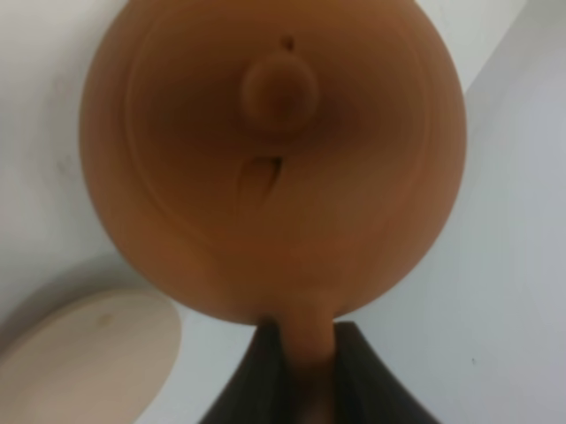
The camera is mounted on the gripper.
> Depth to the spot at pixel <557, 53>, please. In m, please. A rough figure will do. Answer in a sentence.
The estimated depth of the spot at pixel <557, 53> from the camera is 0.45 metres.
> I need to know which is nearer the camera, the spot at pixel <187, 361> or the spot at pixel <367, 337>. Answer in a sentence.
Of the spot at pixel <187, 361> and the spot at pixel <367, 337>, the camera is closer to the spot at pixel <187, 361>.
> Depth estimate for the spot at pixel <87, 217>, please. In m, please. A rough figure will do. Answer in a sentence.
The spot at pixel <87, 217> lies at roughly 0.21 metres from the camera.
> Could you estimate how far the spot at pixel <56, 47> is from the camera in m? A rough figure will do. Answer in a sentence.
The distance between the camera and the spot at pixel <56, 47> comes out to 0.16 metres.
> What's the range from the camera to the spot at pixel <276, 409> in m? A rough figure will do. Answer in a sentence.
From the viewpoint of this photo, the spot at pixel <276, 409> is 0.09 metres away.
> Find the distance between the spot at pixel <555, 79> and the camera. In m, please. A rough figure will do. Answer in a sentence.
The picture puts the spot at pixel <555, 79> at a depth of 0.44 metres.
> How far from the spot at pixel <557, 53> is the spot at pixel <187, 361> in m? A rough figure will do. Answer in a sentence.
The 3D distance between the spot at pixel <187, 361> and the spot at pixel <557, 53> comes to 0.38 metres.
